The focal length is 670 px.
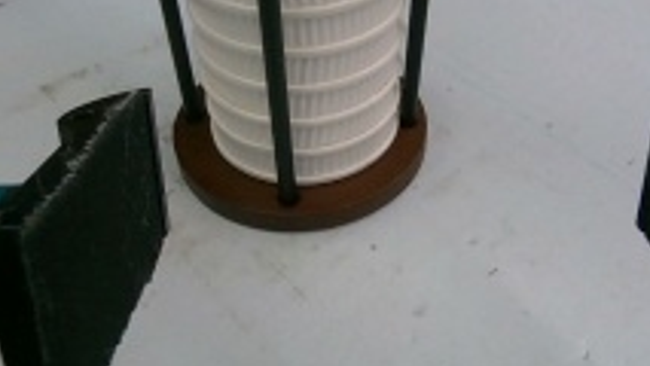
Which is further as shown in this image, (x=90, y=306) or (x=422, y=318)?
(x=422, y=318)

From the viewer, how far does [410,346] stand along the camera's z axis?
0.220 metres

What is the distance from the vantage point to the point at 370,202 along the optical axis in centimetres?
25.4

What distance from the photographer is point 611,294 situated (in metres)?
0.231

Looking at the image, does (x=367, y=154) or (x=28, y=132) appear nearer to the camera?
(x=367, y=154)

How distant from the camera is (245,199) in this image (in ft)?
0.825

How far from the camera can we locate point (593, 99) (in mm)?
306

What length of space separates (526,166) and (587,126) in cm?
4.1

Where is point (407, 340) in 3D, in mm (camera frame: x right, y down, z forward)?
(28, 52, 221)

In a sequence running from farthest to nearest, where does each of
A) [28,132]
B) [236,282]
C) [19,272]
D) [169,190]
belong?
[28,132]
[169,190]
[236,282]
[19,272]

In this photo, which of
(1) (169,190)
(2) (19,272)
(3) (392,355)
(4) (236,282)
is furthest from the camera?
(1) (169,190)

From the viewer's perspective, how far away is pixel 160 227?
0.114m

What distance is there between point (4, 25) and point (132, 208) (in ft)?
1.023

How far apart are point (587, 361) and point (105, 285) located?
17.5 centimetres

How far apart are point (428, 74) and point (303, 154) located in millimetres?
108

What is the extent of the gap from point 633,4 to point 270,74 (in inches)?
10.10

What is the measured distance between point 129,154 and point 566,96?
25.6 cm

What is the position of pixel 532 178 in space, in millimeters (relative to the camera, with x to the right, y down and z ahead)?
(86, -2, 271)

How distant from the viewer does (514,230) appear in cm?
25.3

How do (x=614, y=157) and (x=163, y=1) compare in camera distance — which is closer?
(x=163, y=1)

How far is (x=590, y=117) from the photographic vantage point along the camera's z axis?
29.7cm

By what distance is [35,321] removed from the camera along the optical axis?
2.87 inches

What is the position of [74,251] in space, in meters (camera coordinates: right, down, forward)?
(-0.030, 0.008, 0.081)
